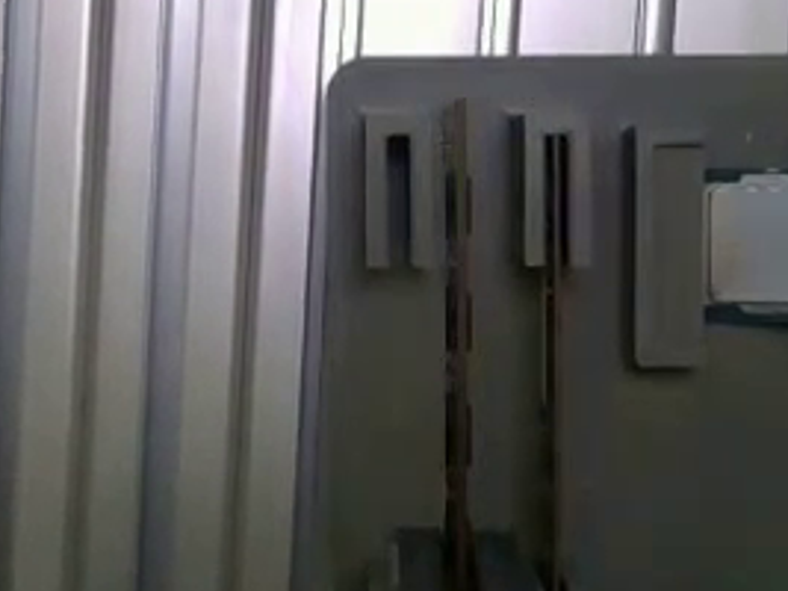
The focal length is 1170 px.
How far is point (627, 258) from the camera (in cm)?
28.1
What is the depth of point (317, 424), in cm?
28.9
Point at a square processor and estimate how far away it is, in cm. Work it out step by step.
Pixel: (777, 229)
Endpoints: (777, 169), (777, 323)
Size in the image = 323 - 169 = 154 px
Real size ≈ 3.7 cm
Distance = focal length * real size / size in the image = 1170 * 3.7 / 154 = 28.1 cm
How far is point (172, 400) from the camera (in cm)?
28.8
